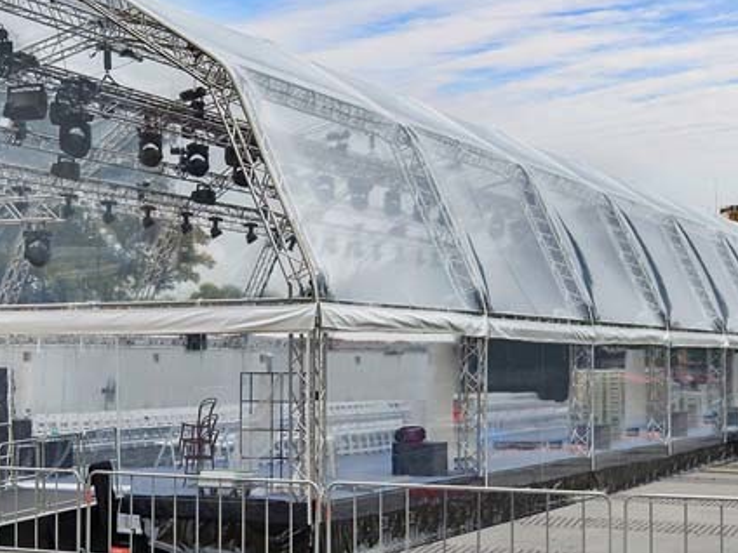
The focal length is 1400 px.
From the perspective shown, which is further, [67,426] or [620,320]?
[620,320]

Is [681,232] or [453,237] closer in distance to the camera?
[453,237]

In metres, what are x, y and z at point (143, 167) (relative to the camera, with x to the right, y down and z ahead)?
(-2.79, -1.35, 17.37)

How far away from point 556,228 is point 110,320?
818 centimetres

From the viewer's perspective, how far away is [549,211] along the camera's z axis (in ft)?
71.3

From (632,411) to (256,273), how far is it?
10.2m

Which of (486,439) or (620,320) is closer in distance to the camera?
(486,439)

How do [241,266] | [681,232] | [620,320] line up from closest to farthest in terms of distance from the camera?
[241,266]
[620,320]
[681,232]

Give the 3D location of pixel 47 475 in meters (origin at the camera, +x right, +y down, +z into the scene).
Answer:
(-4.27, 2.65, 18.74)

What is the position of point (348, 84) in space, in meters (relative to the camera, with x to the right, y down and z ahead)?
(-0.29, -2.81, 20.40)

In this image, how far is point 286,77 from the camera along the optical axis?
1680 cm

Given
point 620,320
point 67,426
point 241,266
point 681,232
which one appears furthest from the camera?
point 681,232

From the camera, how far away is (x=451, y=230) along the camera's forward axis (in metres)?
17.9

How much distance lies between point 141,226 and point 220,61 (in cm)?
231

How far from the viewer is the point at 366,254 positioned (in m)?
15.6

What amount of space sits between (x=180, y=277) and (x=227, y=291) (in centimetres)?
72

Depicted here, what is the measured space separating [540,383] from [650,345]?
487 centimetres

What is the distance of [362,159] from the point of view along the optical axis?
674 inches

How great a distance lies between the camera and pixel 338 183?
52.7 feet

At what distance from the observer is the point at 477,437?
699 inches

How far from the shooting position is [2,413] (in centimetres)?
1899

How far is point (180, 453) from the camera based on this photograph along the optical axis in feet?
55.6

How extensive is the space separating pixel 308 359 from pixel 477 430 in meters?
3.44
